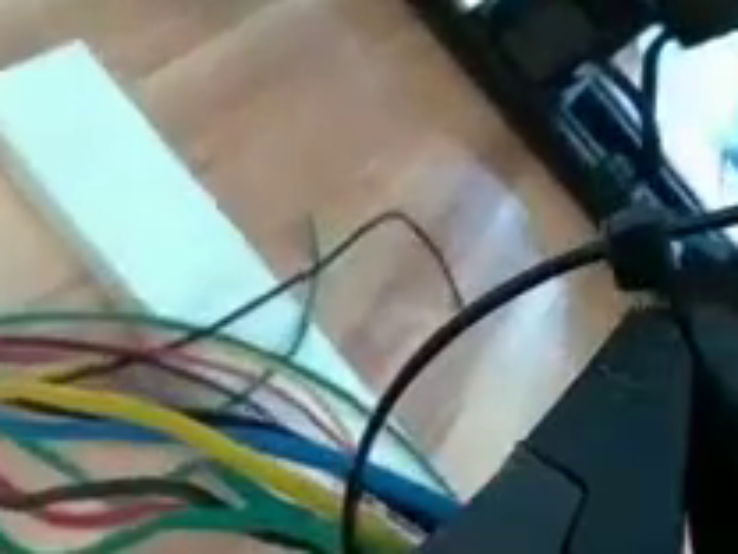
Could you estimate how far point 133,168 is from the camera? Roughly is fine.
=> 40 cm
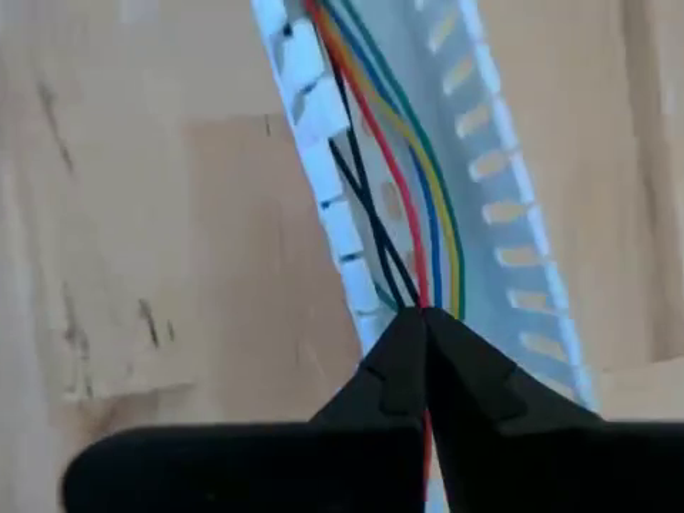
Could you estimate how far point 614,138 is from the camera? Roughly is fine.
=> 15 cm
